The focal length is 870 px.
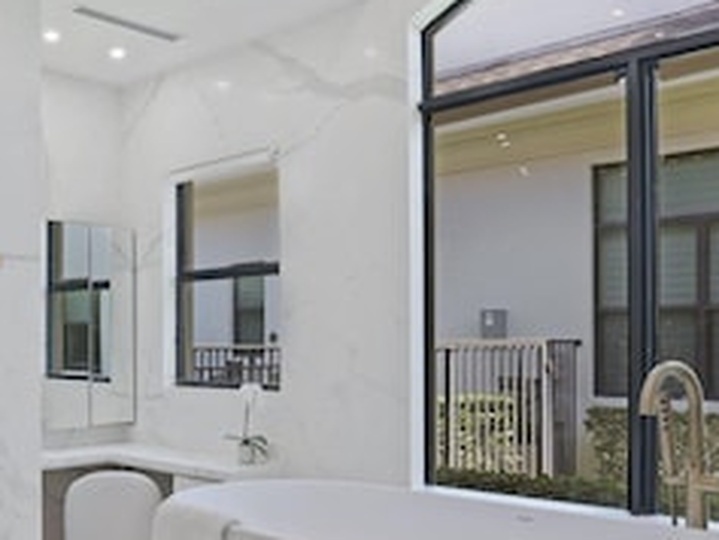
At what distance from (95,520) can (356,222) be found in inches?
68.2

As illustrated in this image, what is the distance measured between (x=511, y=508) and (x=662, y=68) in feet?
5.18

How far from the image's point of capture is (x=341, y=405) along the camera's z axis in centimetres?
370

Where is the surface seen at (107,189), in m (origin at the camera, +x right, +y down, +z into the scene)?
(-1.38, -0.44, 4.61)

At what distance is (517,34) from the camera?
11.6ft

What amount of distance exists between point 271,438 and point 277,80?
5.36 ft

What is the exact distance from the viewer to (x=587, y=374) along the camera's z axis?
338 cm

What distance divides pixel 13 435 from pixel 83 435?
1267mm

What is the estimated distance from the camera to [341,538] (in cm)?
278

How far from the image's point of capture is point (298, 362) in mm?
3865

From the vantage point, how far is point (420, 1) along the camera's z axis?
3.60 meters

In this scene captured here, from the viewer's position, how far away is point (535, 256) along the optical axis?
352cm

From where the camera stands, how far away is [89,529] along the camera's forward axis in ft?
12.0

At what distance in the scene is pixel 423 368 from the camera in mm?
3607

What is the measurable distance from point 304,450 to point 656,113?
1.85 m

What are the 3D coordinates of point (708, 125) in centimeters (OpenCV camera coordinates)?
(108, -45, 320)

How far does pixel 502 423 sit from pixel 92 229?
231 cm

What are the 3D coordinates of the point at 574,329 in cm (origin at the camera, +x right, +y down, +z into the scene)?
(74, 23, 343)
